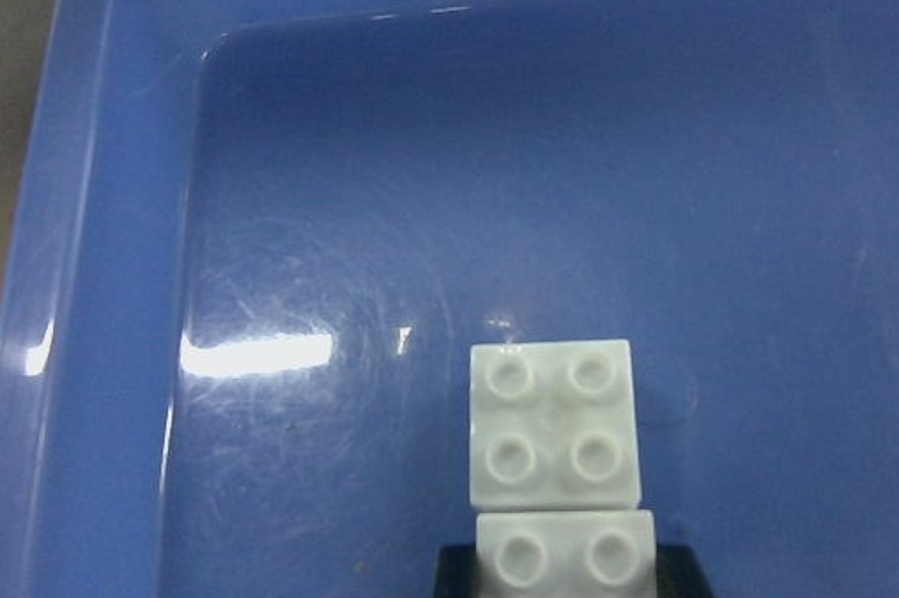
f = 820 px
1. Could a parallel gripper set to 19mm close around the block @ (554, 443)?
no
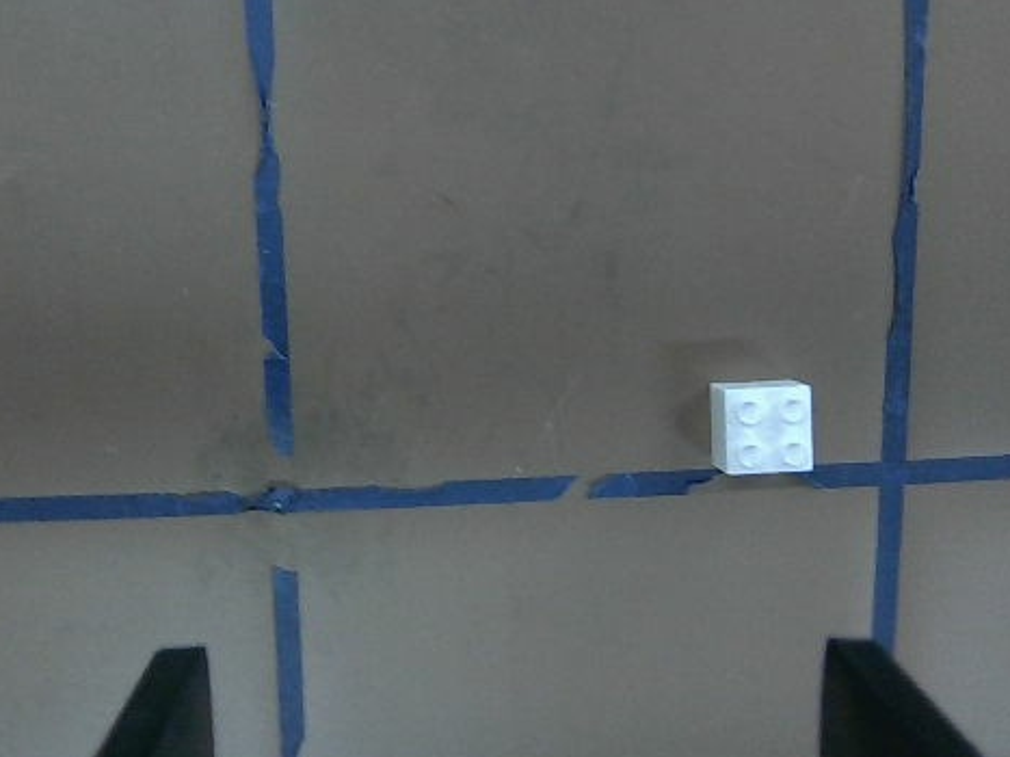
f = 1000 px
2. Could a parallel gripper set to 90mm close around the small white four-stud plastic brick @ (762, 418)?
yes
